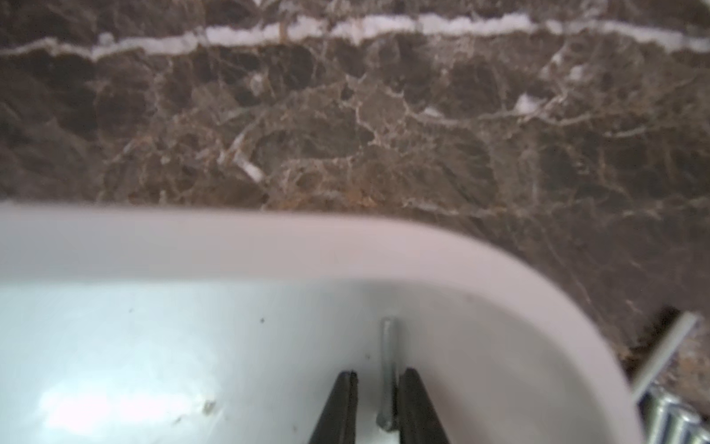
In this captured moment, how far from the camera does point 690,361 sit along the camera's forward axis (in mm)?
101

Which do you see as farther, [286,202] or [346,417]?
[286,202]

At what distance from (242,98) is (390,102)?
0.159 feet

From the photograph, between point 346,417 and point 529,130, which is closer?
point 346,417

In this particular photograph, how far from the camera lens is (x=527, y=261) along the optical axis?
0.100 meters

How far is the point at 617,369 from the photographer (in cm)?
10.1

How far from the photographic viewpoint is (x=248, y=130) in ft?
0.332

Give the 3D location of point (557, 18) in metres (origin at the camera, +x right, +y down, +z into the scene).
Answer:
(0.068, -0.063, 0.095)

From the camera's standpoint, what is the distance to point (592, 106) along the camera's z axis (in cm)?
9.6

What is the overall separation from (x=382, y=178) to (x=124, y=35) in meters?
0.094

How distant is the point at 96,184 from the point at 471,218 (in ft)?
0.409

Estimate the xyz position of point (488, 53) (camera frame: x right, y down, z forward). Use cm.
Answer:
(4.5, -5.2, 9.7)

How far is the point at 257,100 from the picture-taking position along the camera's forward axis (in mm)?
101

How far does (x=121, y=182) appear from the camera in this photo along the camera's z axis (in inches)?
4.09

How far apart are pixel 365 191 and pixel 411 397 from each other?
0.059 meters

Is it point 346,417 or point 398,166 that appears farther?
point 398,166

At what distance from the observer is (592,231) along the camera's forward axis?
0.325 ft

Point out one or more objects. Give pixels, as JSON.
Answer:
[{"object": "box wall", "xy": [226, 236]}]
